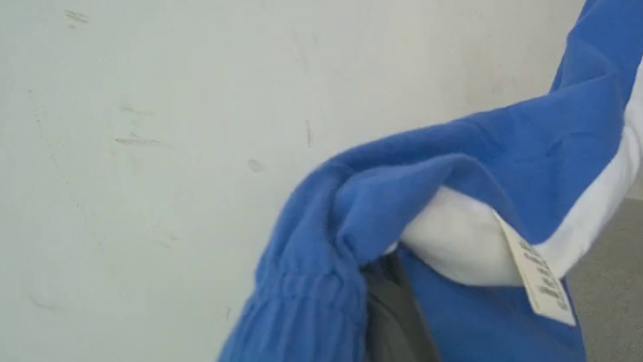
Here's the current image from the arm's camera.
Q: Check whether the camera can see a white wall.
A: Yes.
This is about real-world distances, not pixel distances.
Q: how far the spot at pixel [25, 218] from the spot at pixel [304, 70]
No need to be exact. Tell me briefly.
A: Roughly 25 centimetres in a straight line.
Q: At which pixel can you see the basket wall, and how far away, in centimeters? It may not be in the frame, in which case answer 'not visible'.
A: not visible
